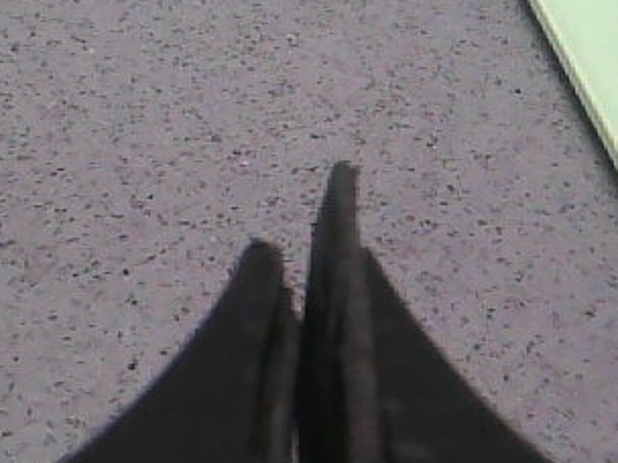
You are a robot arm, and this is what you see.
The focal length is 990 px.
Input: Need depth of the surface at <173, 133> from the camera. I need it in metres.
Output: 0.354 metres
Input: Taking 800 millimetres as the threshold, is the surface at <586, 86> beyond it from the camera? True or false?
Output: false
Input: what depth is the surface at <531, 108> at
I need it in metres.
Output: 0.403 metres
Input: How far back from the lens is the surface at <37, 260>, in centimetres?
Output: 30.7 centimetres
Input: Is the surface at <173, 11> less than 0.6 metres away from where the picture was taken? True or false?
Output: true
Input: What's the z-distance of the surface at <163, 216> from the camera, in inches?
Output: 12.9 inches
